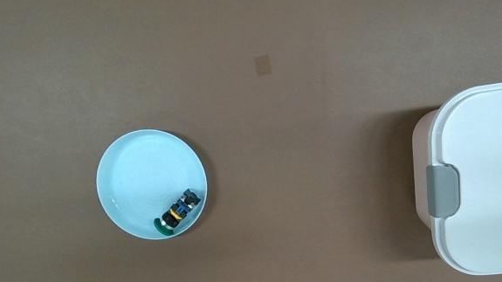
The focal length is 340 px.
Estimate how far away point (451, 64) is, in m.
0.527
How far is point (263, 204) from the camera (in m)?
0.573
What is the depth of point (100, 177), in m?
0.564
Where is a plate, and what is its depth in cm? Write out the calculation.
Pixel: (147, 168)
Opposite edges: (151, 129), (151, 239)
Apparent size = 239 - 129 = 110 px
Physical size ≈ 18.4 cm
Distance from the camera = focal length * physical size / apparent size = 340 * 18.4 / 110 = 56.9 cm
